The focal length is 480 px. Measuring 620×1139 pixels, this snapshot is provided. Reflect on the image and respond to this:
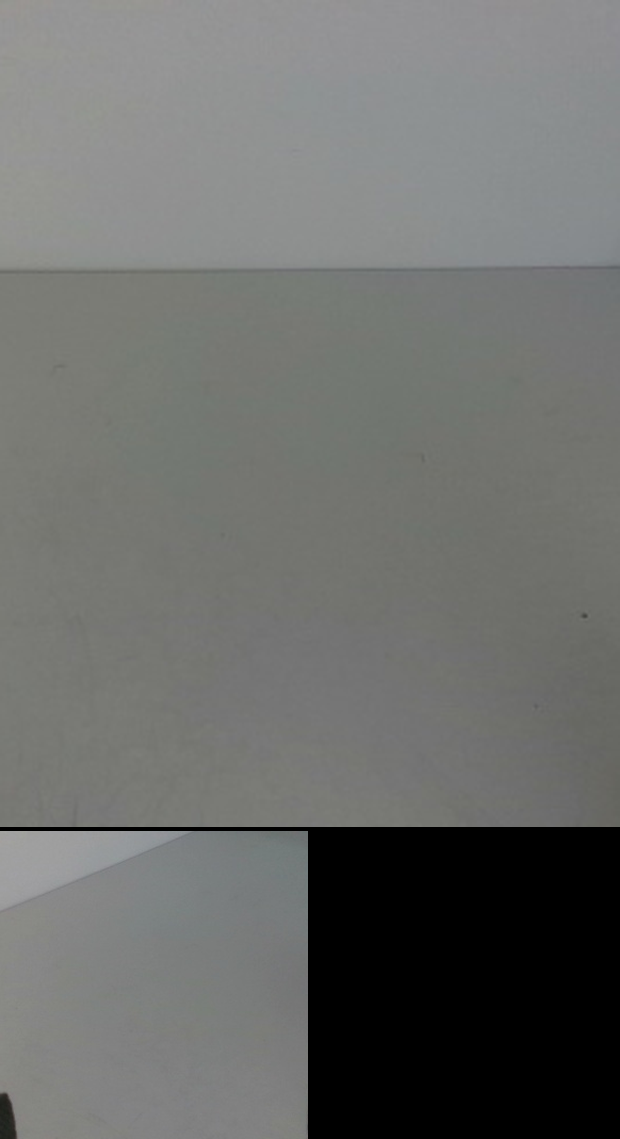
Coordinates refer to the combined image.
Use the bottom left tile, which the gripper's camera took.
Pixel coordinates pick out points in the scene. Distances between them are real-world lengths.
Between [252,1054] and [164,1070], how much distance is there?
0.284 ft

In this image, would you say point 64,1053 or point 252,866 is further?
point 252,866

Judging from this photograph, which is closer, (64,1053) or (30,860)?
(64,1053)

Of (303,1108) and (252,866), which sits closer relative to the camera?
(303,1108)

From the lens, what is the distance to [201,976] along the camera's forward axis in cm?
55.2

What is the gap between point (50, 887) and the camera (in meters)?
0.699

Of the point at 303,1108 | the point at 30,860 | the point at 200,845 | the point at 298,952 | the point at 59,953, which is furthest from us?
the point at 200,845

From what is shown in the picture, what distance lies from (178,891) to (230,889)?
72mm

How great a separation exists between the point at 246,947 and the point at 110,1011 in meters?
0.181

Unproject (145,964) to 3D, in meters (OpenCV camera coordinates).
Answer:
(-0.010, -0.024, 0.576)

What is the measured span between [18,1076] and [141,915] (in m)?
0.276

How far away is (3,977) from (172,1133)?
293 mm

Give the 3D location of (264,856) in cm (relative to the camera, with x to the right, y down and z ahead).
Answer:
(16.2, -18.8, 71.4)

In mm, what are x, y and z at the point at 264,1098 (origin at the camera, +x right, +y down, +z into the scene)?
(100, 102, 435)

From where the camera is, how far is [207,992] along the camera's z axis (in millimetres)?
534

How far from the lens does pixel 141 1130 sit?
424mm

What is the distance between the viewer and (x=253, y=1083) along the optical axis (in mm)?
446

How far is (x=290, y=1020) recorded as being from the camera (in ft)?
1.621

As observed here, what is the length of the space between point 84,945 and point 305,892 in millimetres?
296

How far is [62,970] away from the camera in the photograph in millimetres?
584

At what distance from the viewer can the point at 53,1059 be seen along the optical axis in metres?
0.488

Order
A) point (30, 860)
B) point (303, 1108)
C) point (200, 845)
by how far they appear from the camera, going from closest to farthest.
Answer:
1. point (303, 1108)
2. point (30, 860)
3. point (200, 845)

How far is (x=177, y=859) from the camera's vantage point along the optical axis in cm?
73.6
